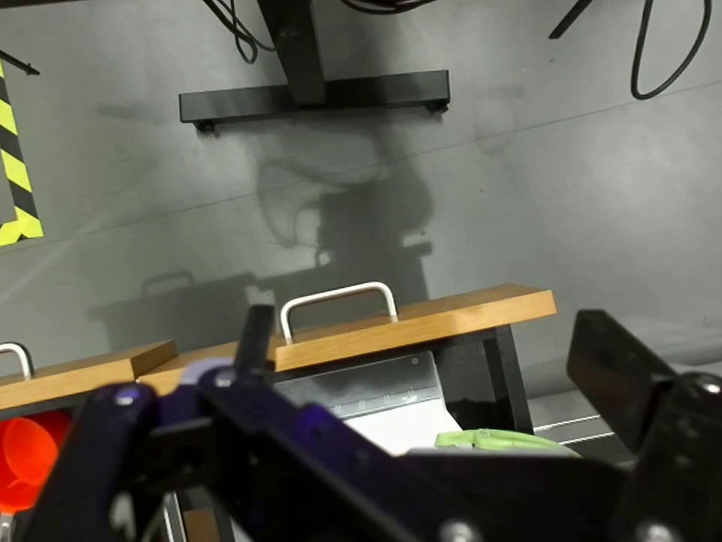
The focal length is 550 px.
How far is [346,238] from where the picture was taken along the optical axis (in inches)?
49.55

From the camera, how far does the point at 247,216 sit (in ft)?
4.126

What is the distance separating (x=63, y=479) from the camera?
0.083 metres

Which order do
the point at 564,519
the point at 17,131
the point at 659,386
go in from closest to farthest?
the point at 564,519, the point at 659,386, the point at 17,131

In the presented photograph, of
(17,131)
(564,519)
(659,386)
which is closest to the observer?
(564,519)

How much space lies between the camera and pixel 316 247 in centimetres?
126.0

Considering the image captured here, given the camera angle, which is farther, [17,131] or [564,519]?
[17,131]

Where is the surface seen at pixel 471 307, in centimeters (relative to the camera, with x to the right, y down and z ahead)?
(8.6, 2.9, 44.2)

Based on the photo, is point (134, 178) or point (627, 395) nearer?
point (627, 395)

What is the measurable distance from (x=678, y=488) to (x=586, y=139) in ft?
4.241

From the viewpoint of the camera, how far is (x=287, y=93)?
3.853ft

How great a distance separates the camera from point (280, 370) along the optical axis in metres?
0.448

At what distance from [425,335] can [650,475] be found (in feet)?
1.183

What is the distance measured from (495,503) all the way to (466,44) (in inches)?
50.98

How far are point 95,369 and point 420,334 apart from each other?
272 mm

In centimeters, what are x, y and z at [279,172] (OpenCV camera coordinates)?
(-18.8, -22.7, 125.4)

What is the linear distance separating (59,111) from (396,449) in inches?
45.82

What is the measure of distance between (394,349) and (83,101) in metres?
1.130

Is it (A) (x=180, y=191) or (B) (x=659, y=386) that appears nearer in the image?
(B) (x=659, y=386)

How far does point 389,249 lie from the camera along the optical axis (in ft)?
4.132

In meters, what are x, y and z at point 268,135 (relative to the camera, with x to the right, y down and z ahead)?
(-0.212, -0.311, 1.250)

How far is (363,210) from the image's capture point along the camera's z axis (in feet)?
4.122

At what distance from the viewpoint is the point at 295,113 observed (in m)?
1.236
